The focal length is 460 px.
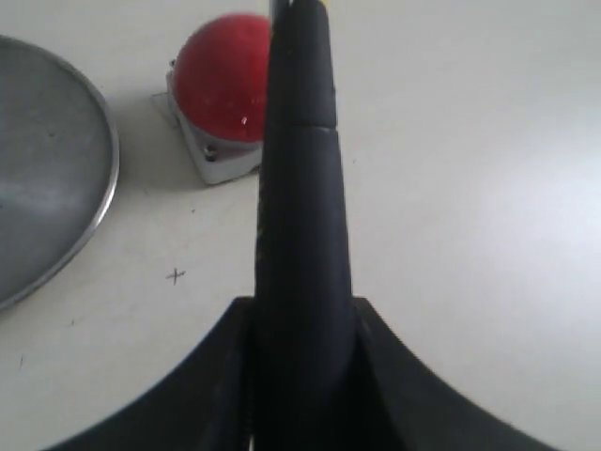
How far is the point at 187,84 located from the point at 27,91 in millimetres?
113

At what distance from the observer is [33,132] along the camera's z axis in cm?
29.4

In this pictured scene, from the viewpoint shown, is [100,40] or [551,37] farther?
[551,37]

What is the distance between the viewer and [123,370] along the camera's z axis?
0.242 meters

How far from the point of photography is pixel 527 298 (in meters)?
0.306

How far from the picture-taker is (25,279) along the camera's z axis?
0.812 feet

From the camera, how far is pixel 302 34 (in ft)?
0.398

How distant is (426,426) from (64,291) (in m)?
0.241

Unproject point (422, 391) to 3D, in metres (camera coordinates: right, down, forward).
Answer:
(0.020, 0.030, 0.075)

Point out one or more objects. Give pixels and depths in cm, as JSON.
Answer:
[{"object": "red button", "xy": [223, 81], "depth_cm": 26.7}, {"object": "small pen cross", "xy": [174, 275], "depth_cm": 27.0}, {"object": "handle", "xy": [299, 187], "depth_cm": 10.0}, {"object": "plate", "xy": [47, 178], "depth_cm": 28.1}]

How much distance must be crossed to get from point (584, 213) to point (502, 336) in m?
0.128

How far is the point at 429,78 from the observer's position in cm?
38.7

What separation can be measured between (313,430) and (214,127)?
215 mm

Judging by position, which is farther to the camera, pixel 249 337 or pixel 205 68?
pixel 205 68

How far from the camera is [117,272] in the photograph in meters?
0.265

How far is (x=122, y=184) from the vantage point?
0.957 feet

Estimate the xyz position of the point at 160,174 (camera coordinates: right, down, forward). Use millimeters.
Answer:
(-90, -20, 300)

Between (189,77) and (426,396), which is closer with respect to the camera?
(426,396)
